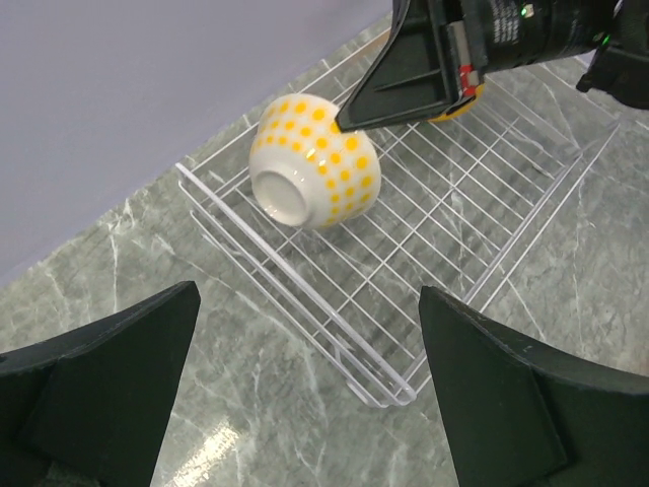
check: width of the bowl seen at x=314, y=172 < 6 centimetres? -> No
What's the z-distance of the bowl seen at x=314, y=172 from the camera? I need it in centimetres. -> 28.7
